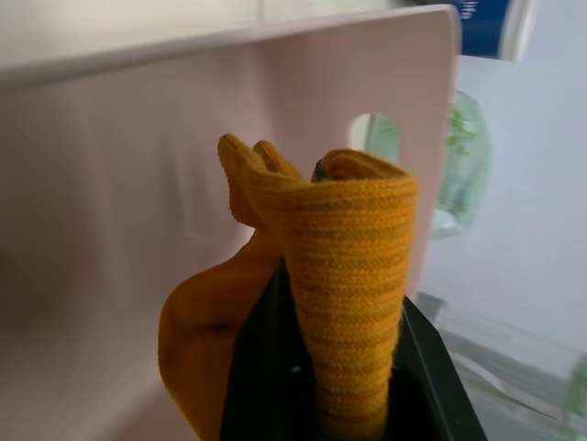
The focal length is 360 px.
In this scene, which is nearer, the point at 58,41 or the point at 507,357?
the point at 58,41

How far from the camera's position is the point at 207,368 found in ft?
0.297

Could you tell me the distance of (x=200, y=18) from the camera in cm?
15.2

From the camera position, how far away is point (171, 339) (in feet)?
0.338

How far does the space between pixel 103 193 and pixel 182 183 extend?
4.0cm

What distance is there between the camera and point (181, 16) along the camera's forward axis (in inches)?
5.72

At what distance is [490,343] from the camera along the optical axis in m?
0.296

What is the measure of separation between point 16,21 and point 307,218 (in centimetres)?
11.3

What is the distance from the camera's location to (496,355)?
28.8 cm

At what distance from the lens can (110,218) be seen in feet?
0.493

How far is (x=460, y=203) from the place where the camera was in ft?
1.291

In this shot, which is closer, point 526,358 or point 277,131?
point 277,131

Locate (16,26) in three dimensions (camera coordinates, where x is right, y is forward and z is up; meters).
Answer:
(-0.081, 0.105, 0.057)

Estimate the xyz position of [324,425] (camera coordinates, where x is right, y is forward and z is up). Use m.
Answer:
(0.005, 0.057, -0.033)

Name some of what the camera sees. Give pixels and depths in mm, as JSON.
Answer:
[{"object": "folded orange socks", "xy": [348, 277], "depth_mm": 53}]

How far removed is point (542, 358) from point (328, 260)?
31.6 cm

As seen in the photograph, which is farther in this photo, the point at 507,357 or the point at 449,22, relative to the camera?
the point at 507,357
